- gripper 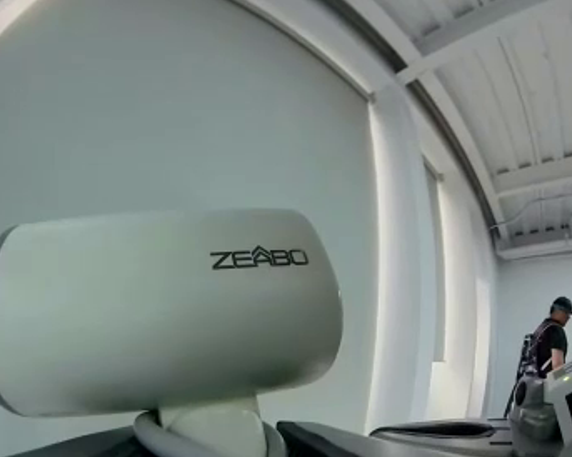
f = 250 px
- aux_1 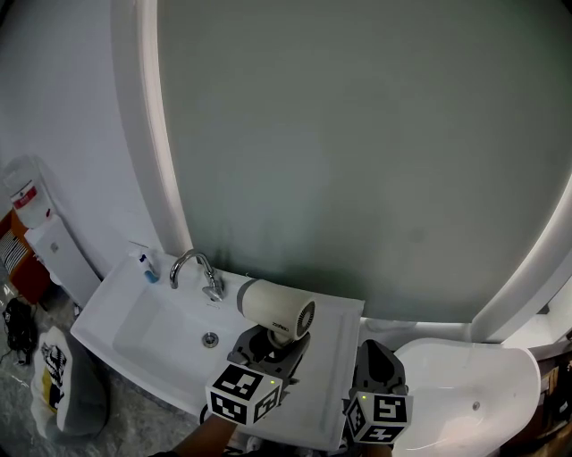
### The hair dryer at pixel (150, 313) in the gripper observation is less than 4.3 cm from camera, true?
No

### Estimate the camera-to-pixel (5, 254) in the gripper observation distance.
4.6 cm

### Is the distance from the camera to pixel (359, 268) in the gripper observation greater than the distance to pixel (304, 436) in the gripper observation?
Yes

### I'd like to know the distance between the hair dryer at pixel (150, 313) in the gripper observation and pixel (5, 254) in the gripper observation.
5.1 cm

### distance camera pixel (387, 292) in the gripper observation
107.5 cm

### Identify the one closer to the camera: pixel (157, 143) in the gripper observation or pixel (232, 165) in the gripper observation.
Pixel (157, 143) in the gripper observation

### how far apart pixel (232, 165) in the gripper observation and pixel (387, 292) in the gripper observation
82.6 cm

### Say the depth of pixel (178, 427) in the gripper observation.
5.3 cm

